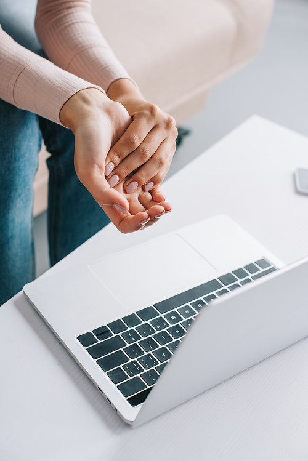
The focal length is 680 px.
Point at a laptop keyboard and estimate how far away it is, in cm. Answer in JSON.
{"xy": [158, 332], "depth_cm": 80.5}
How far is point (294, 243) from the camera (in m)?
0.981
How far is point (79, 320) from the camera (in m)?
0.810
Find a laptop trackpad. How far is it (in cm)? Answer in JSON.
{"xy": [153, 271], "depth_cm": 89.3}
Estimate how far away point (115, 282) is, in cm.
87.0
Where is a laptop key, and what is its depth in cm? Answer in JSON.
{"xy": [188, 296], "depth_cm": 85.8}
